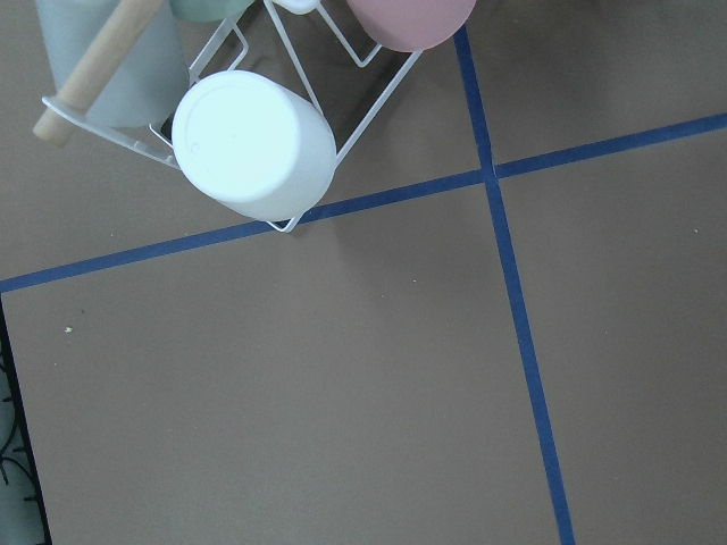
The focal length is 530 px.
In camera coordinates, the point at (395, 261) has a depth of 39 centimeters.
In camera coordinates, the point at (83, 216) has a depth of 42 centimeters.
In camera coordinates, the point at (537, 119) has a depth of 37 centimeters.
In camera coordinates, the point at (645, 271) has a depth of 37 centimeters.
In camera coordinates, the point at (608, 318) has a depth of 37 centimeters.
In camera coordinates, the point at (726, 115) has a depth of 36 centimeters.
